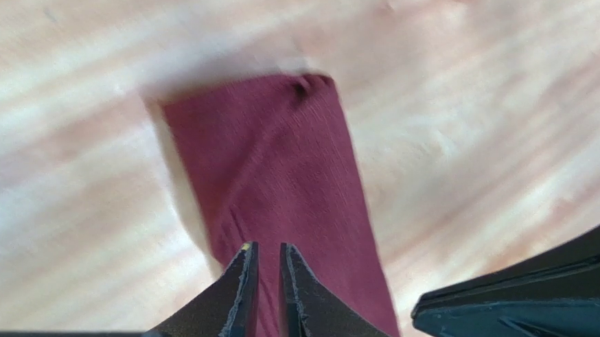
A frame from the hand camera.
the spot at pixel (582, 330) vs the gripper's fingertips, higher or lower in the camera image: lower
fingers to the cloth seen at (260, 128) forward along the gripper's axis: 84 mm
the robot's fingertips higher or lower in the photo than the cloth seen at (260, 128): lower
